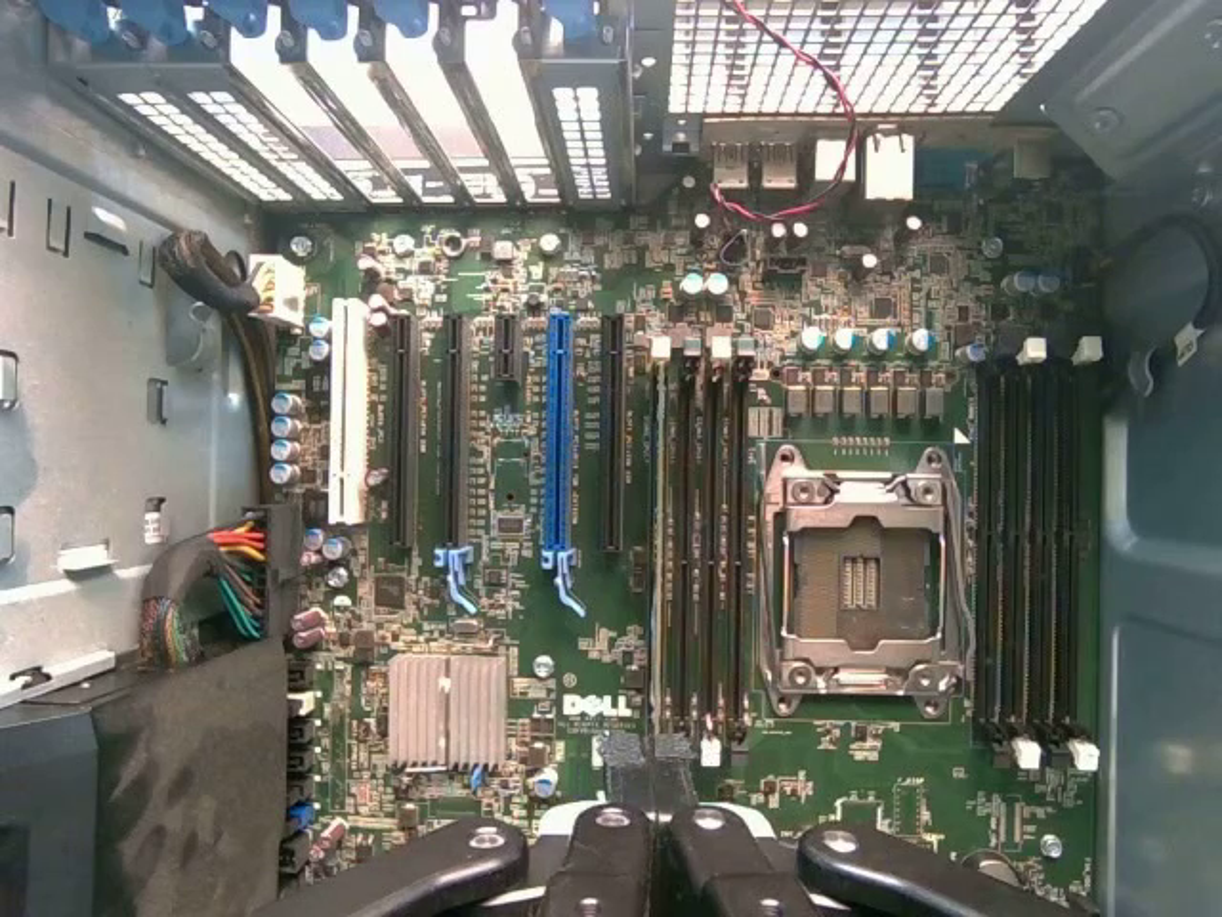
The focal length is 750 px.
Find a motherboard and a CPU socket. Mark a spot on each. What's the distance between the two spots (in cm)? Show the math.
Motherboard: at (739, 491), depth ≈ 29.0 cm
CPU socket: at (850, 558), depth ≈ 28.8 cm
Difference across the image ≈ 4.9 cm
Depth difference = 29.0 − 28.8 = 0.2 cm
Straight-line distance = √(difference across the image² + depth difference²) = √(4.9² + 0.2²) = 4.9 cm
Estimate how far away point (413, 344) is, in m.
0.292
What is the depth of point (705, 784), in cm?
29.0
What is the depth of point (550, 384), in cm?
28.7
